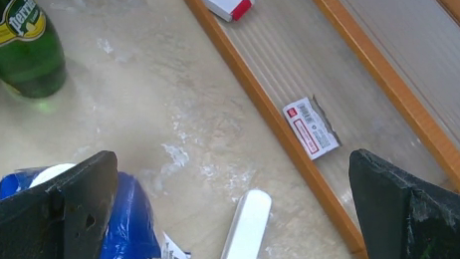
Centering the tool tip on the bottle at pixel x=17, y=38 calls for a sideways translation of 0.185 m left.
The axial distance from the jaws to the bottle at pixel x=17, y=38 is 0.178 m.
